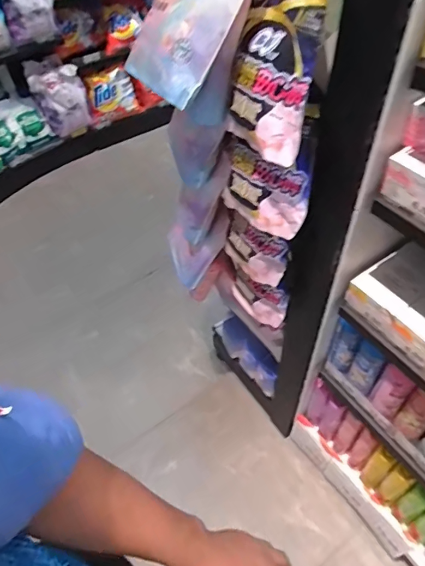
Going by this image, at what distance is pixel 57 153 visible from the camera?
2066 mm

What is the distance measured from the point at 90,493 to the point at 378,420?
0.702 meters

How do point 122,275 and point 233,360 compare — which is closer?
point 233,360

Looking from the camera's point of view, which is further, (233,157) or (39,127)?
(39,127)

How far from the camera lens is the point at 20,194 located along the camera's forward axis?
6.575 ft

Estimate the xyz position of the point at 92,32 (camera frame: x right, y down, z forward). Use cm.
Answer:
(-56.9, -118.8, 192.0)

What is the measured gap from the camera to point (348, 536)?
121.7 centimetres

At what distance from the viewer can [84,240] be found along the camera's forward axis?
1.852 metres

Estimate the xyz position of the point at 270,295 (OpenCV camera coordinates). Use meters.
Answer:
(0.122, 0.025, 0.889)

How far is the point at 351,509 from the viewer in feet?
4.102

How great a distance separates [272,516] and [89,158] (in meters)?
1.827

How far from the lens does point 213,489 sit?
132.0cm

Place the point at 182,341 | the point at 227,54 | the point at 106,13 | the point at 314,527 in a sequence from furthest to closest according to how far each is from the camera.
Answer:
the point at 106,13 > the point at 182,341 > the point at 314,527 > the point at 227,54

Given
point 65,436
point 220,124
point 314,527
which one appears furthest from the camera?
point 314,527

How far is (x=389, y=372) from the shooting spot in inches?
33.86

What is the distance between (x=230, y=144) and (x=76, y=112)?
155.8 centimetres

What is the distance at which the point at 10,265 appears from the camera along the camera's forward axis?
180.6cm

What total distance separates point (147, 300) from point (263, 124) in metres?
1.275

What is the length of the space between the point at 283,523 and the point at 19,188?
1.783 meters

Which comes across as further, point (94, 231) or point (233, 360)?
point (94, 231)

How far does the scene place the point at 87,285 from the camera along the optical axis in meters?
1.821

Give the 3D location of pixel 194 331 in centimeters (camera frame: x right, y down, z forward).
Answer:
(-7.1, 18.8, 168.5)

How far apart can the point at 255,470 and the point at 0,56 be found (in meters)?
1.842
